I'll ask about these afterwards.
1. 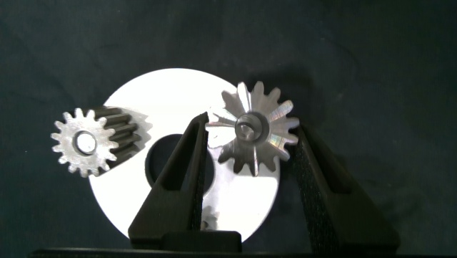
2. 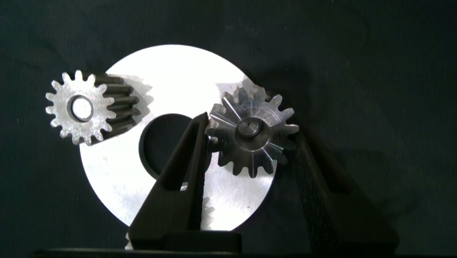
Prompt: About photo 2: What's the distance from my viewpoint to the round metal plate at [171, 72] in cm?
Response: 14.7 centimetres

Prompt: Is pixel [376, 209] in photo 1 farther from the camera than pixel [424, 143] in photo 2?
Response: no

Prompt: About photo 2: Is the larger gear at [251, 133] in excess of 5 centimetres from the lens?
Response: yes

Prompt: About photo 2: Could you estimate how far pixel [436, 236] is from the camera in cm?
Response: 16.3 centimetres

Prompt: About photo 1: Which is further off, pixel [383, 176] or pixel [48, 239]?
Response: pixel [48, 239]

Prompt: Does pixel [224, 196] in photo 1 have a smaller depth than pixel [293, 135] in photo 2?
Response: no

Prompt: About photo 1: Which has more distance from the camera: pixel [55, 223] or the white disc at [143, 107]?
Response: pixel [55, 223]

